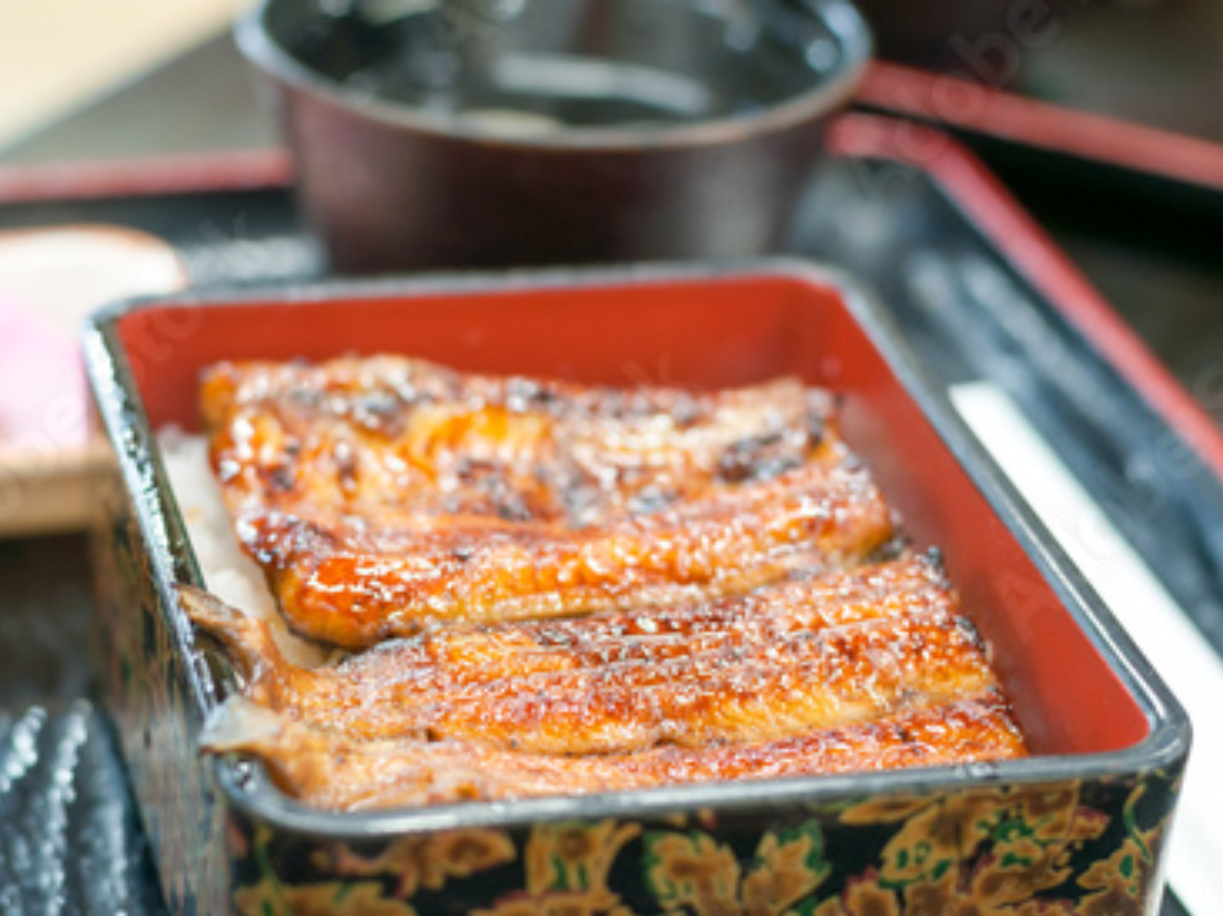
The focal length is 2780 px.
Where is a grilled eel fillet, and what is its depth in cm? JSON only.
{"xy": [639, 690], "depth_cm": 43.6}
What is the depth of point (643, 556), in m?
0.465
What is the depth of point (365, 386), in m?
0.501
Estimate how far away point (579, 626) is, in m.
0.452
